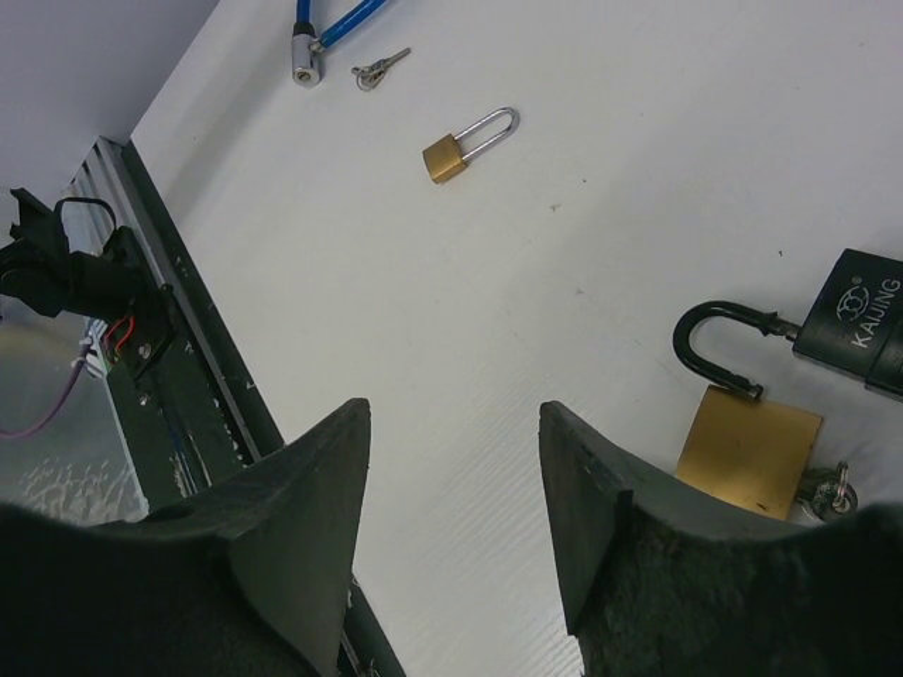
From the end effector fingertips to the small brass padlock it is 28.9 cm.
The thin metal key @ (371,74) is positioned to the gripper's left.
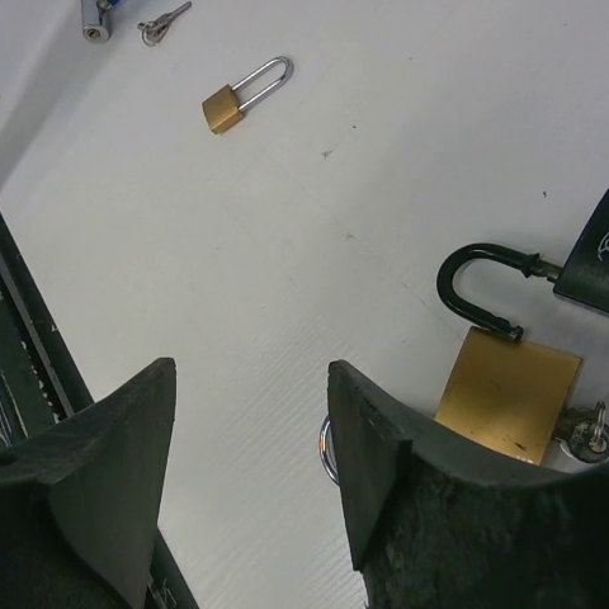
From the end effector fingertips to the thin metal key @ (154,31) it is 40.3 cm.
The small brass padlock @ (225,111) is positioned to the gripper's left.
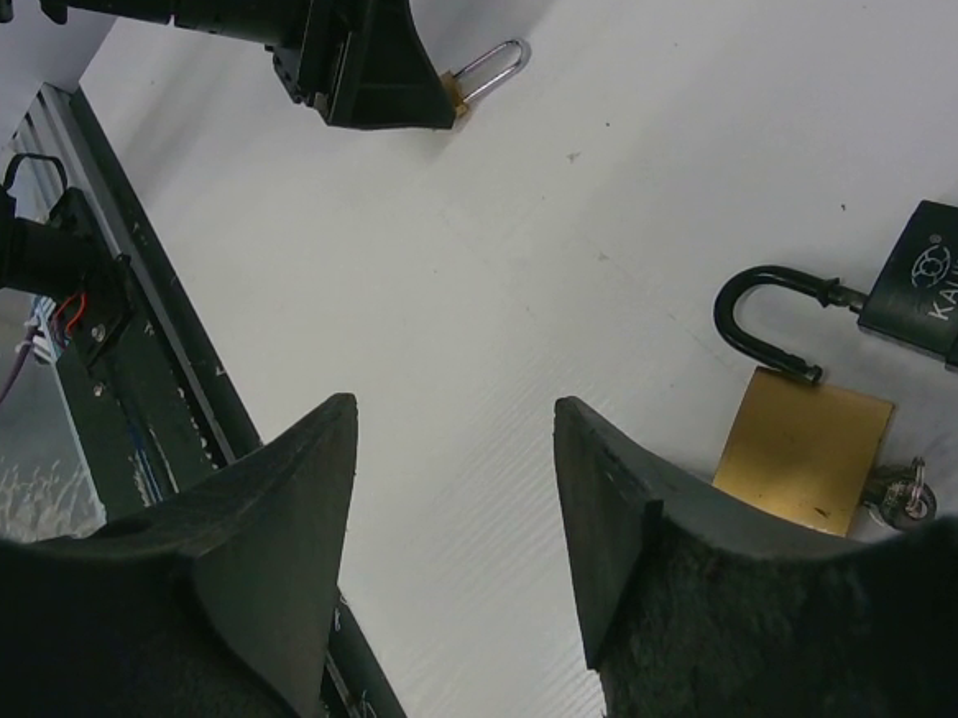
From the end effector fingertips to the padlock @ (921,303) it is 18.6 cm.
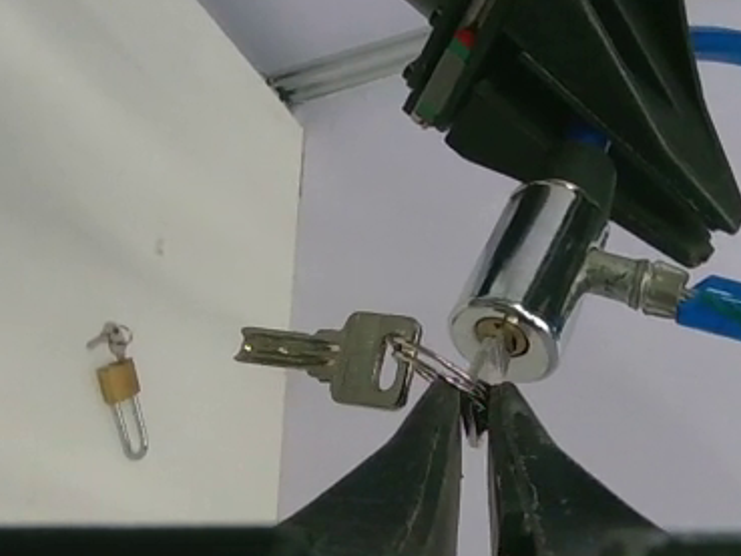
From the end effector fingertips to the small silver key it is 2.7 cm.
